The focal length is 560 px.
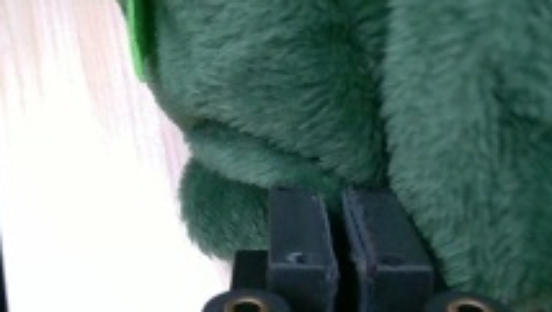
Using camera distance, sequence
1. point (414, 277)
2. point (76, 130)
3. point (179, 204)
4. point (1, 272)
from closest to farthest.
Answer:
point (414, 277)
point (179, 204)
point (76, 130)
point (1, 272)

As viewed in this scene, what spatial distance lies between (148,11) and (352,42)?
1.38 inches

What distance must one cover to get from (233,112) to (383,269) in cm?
3.8

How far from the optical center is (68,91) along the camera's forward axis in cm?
17.3

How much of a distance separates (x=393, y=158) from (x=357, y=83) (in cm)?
1.3

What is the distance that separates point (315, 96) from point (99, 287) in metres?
0.080

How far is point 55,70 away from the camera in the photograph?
0.589 feet

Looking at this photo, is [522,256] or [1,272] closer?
[522,256]

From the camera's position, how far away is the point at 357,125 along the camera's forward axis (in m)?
0.091

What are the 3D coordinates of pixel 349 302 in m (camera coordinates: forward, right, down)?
(0.082, 0.011, 0.022)

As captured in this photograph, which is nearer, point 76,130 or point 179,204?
point 179,204

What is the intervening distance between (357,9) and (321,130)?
0.073ft

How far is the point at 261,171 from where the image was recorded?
0.324 feet

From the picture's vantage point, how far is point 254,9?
8.7cm

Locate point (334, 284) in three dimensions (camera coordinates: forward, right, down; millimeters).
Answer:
(75, 8, 17)

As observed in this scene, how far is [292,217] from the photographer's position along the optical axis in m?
0.087

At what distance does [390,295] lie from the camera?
0.073 m

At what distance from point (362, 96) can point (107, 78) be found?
0.351 ft

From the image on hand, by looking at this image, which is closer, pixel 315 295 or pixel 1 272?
pixel 315 295

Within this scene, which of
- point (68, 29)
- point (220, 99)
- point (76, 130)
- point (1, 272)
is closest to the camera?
point (220, 99)

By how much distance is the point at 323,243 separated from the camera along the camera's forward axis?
0.080 metres

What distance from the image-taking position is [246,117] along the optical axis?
0.094m

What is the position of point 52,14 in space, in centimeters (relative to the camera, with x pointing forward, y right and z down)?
(19.5, -7.7, -4.9)
